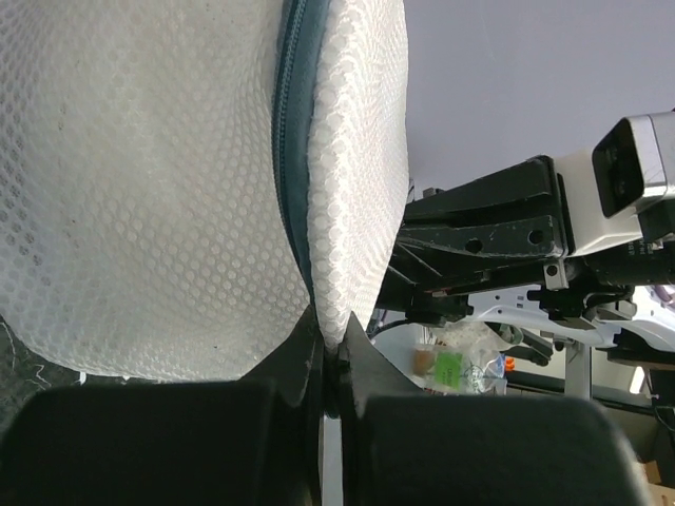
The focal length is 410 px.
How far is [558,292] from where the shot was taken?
34.1cm

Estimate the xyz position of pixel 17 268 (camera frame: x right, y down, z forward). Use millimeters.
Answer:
(-122, 4, 154)

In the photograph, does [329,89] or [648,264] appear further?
[648,264]

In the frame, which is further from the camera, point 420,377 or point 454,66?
point 420,377

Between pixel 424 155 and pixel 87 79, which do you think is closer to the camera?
pixel 87 79

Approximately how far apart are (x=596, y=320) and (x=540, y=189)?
0.615ft

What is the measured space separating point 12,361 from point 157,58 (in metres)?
0.154

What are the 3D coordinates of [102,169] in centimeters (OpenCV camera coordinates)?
(-8.5, -3.1, 14.6)

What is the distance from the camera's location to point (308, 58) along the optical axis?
9.0 centimetres

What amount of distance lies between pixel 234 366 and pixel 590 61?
2.346 feet

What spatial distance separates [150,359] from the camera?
163 mm

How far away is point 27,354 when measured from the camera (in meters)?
0.194

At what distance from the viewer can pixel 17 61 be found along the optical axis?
0.145 meters

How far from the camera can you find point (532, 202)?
23.5 cm

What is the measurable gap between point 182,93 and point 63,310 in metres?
0.096

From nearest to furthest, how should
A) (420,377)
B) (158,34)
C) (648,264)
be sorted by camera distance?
(158,34) → (648,264) → (420,377)

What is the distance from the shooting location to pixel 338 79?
0.089 metres

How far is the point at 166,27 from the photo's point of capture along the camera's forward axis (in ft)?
0.457

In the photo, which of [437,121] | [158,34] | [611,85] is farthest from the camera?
[437,121]

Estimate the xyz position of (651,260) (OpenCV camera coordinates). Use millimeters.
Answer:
(194, 2, 252)

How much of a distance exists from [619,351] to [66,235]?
1.945 feet

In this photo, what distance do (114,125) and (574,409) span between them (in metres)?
0.160

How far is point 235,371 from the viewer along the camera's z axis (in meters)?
0.163
